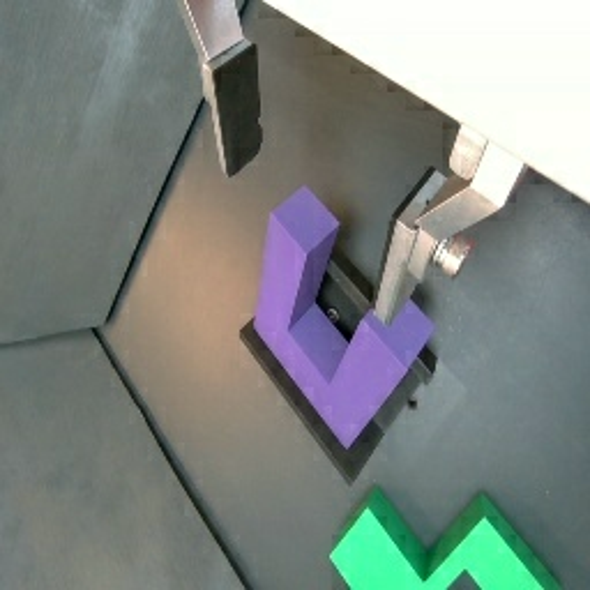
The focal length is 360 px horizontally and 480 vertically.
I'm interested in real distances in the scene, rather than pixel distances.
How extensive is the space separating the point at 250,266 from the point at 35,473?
0.839 feet

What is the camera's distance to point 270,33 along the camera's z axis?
1.007 feet

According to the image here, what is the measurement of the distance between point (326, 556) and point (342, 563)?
0.043 meters

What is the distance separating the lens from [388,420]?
268 mm

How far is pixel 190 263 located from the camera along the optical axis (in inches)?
13.80

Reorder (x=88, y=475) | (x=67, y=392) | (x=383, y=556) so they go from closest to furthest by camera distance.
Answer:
(x=383, y=556), (x=88, y=475), (x=67, y=392)

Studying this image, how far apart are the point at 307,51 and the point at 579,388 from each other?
265 mm

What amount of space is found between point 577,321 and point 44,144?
1.400ft

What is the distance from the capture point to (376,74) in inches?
10.66

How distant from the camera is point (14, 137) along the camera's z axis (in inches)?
12.30

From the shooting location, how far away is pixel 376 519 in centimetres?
25.1

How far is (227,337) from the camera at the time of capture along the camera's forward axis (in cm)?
33.5

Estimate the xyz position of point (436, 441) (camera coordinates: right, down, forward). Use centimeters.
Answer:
(10.8, 8.0, 26.1)

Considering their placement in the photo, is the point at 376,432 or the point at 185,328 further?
the point at 185,328

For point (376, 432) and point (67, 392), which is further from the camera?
point (67, 392)

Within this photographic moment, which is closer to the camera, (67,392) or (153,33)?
(153,33)

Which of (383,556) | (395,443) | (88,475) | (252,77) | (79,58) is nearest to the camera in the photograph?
(252,77)

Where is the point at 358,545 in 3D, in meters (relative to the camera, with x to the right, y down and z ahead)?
(0.050, 0.135, 0.256)

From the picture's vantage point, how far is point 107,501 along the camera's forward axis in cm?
34.0

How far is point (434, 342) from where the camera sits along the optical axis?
0.850ft

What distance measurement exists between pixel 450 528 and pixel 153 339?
0.297 metres

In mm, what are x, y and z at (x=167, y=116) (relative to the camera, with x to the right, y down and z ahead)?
(-112, -123, 329)

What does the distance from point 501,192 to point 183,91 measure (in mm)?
302
